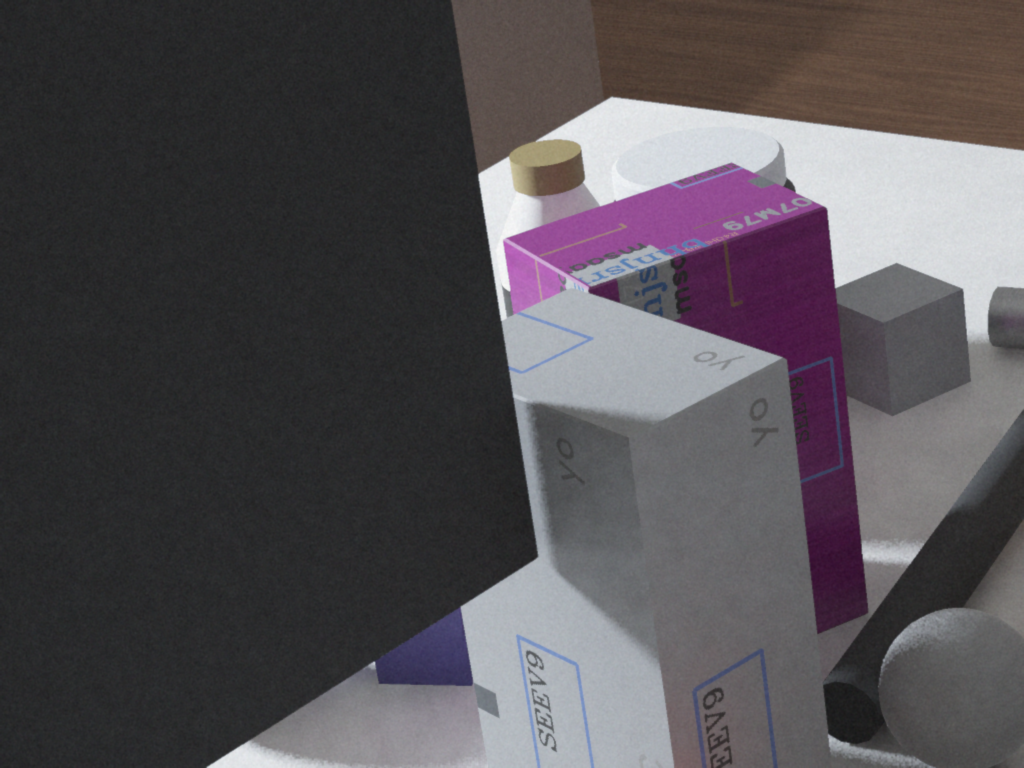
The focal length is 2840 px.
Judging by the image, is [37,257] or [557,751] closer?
[37,257]

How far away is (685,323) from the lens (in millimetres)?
972

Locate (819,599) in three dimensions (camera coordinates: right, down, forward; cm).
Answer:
(11.2, 7.9, 103.9)

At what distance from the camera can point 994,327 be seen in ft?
4.029

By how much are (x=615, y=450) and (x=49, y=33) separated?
0.222 metres

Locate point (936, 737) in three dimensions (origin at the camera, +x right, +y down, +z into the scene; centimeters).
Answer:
(13.8, 11.5, 92.6)

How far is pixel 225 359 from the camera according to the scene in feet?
2.565

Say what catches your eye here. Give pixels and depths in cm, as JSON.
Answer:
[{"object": "cube", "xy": [902, 338], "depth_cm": 118.7}]

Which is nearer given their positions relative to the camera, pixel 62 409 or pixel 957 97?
pixel 62 409

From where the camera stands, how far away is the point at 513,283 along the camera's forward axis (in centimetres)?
100.4

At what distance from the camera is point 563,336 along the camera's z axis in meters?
0.908

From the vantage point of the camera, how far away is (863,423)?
3.920 ft

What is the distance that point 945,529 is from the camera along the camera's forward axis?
105.1cm

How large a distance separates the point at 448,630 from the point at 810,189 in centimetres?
47.6

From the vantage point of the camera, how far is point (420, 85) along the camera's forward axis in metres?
0.814

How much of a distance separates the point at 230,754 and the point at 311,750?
3.0cm

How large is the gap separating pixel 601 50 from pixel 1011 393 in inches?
104.08

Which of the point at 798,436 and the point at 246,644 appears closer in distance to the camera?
the point at 246,644
